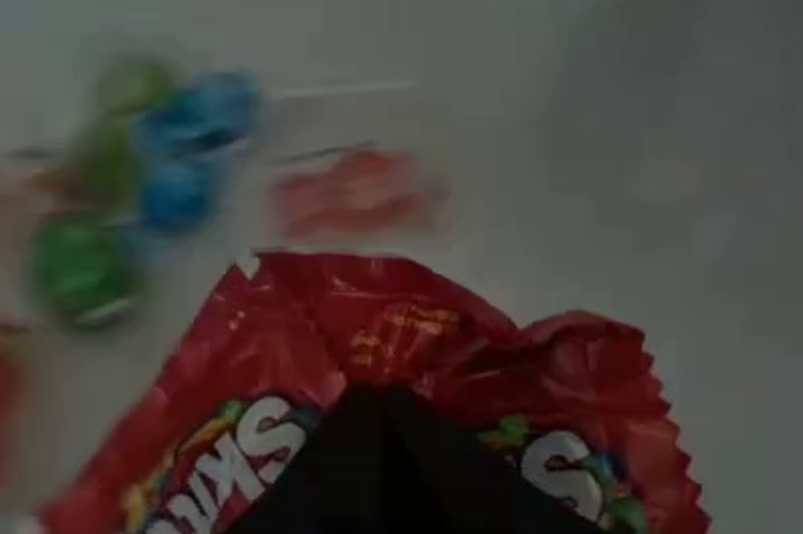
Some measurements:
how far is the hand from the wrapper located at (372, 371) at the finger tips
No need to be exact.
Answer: 8 mm
